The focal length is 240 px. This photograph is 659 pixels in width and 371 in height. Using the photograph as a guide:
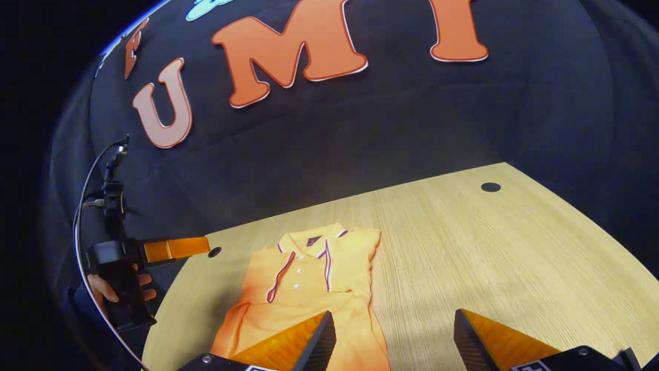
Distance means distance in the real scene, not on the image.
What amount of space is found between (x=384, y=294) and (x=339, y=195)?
420 mm

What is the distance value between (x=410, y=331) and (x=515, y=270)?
0.651 ft

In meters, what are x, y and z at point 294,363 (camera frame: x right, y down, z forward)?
(-0.022, 0.085, 0.077)

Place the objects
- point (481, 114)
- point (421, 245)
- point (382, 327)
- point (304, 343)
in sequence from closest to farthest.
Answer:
point (304, 343) → point (382, 327) → point (421, 245) → point (481, 114)

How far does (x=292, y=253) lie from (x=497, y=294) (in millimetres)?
407

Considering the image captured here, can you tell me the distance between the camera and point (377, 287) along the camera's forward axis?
0.34 metres

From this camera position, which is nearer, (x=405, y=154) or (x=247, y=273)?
(x=247, y=273)

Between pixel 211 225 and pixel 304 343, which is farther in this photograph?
pixel 211 225

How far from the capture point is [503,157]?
597mm

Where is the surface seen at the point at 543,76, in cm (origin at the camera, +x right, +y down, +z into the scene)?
(55.1, -39.2, 40.0)

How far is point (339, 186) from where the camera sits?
694mm

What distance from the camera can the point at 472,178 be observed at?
59.3 cm

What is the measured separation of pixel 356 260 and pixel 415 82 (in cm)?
47.2

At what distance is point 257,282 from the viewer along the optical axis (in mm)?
429

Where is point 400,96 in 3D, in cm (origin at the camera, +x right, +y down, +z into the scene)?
(15.6, -25.0, 52.7)

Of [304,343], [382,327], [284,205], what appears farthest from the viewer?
[284,205]

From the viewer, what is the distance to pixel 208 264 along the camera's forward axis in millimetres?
589

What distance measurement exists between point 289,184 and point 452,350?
0.60 metres

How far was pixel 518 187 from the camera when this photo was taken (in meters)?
0.47

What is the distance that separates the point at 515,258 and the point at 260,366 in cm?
39.5

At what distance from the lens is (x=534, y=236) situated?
0.991ft

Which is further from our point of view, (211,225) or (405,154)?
(211,225)

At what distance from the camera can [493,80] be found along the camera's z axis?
46.2cm
